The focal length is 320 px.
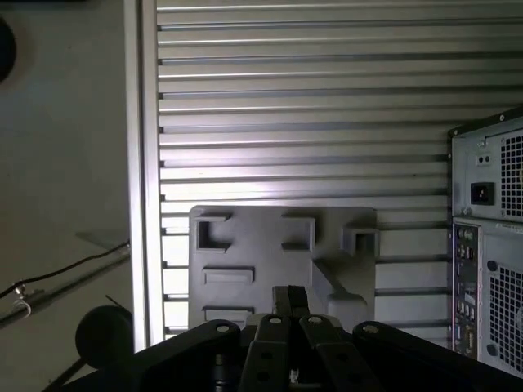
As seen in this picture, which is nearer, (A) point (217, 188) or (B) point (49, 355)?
(A) point (217, 188)

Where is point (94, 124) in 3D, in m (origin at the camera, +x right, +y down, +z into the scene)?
(-0.611, -0.273, 1.168)

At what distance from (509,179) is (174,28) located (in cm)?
38.9

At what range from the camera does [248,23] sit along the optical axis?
1.222ft

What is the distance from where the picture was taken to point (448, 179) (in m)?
0.375

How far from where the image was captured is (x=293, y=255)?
37.2 centimetres

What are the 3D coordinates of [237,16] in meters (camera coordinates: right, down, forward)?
(-0.029, -0.212, 0.373)

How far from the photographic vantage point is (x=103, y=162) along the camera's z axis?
46.13 inches

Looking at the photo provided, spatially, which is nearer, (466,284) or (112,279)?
(466,284)

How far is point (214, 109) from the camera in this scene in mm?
377

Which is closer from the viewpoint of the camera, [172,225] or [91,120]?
[172,225]

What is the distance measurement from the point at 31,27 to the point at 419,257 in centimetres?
146.1

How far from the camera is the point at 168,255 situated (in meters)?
0.381

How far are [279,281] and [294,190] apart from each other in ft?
0.349

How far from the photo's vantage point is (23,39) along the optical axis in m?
1.162

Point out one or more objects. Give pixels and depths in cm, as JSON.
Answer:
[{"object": "grey plastic fixture", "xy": [270, 249], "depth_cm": 37.2}]

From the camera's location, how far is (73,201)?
1.177 m

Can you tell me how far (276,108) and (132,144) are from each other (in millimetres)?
173
